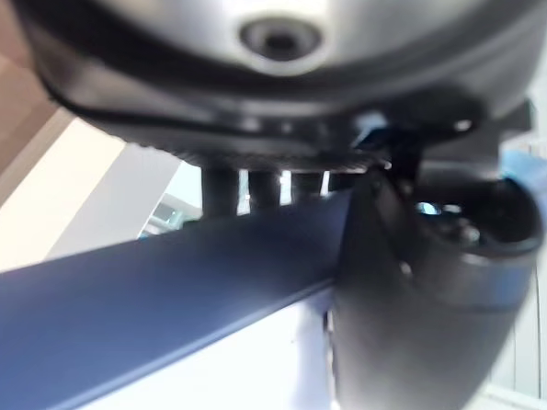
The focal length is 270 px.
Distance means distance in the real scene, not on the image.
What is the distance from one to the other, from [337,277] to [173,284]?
0.041 metres

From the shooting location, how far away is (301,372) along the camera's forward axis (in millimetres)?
80

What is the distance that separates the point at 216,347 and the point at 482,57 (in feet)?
0.233

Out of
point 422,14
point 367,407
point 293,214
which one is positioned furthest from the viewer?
point 293,214

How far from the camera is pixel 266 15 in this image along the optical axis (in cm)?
3.9

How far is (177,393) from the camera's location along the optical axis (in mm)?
60

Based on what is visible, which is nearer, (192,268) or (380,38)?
(380,38)

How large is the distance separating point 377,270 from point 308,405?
6.7cm

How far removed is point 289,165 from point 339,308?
0.038m

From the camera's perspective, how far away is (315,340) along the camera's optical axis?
0.076 metres

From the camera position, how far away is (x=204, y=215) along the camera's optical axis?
11.3 cm

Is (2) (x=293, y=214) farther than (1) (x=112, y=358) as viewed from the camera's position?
Yes

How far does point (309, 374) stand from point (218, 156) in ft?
0.230

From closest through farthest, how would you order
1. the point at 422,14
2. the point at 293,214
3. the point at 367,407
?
the point at 422,14 < the point at 367,407 < the point at 293,214

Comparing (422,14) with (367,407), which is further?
(367,407)

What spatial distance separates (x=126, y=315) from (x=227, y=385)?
3.0 cm

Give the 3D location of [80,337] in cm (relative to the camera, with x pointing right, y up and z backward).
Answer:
(-3.9, -2.7, -5.8)

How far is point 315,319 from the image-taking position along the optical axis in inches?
2.91

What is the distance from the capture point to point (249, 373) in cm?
7.1

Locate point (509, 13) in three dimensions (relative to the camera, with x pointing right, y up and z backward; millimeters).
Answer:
(32, 26, -35)

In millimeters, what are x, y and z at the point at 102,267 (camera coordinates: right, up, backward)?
(-43, -16, -72)

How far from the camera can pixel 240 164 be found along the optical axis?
0.253 feet

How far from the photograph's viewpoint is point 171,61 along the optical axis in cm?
4.5
